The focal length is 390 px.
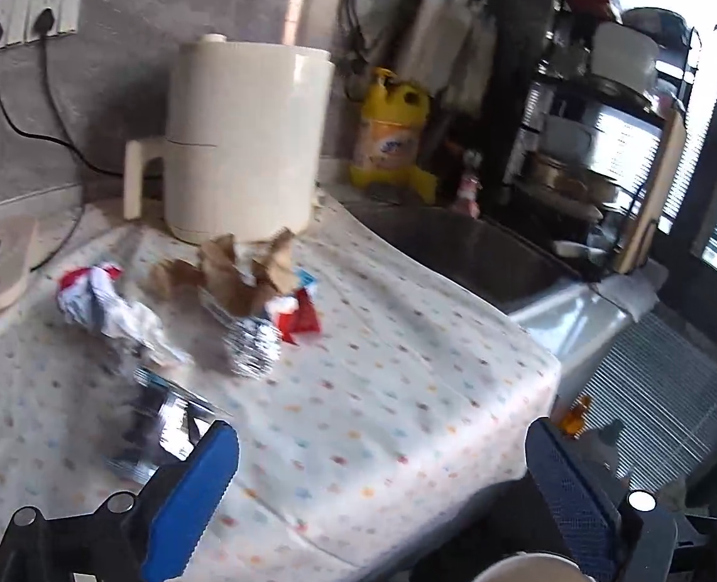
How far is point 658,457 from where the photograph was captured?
685 millimetres

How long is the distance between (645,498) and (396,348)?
0.30 metres

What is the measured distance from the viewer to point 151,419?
7.87 inches

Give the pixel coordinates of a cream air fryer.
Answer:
(242, 135)

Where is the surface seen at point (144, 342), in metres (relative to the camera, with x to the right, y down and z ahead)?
(-0.161, 0.036, 0.257)

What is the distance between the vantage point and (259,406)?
0.911 ft

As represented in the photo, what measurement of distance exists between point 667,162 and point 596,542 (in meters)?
0.65

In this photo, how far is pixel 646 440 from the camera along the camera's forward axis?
71.5 cm

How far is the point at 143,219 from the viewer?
0.49 meters

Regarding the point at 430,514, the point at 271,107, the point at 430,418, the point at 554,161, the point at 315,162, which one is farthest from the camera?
the point at 554,161

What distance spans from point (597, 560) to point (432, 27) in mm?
818

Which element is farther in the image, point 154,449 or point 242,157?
point 242,157

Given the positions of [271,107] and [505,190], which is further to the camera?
[505,190]

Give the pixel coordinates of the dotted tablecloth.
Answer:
(380,392)

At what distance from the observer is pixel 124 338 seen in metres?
0.25

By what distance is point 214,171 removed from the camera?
16.16 inches

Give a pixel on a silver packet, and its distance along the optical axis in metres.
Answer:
[153,425], 0.198 metres

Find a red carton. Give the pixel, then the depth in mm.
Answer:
(300,314), 358 mm

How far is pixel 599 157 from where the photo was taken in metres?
0.65

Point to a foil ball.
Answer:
(252, 348)

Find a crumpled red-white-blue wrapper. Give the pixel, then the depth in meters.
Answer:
(97, 306), 0.278 meters

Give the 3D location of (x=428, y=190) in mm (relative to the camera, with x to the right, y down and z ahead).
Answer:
(137, -203, 749)

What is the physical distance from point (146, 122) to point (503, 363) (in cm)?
62.6
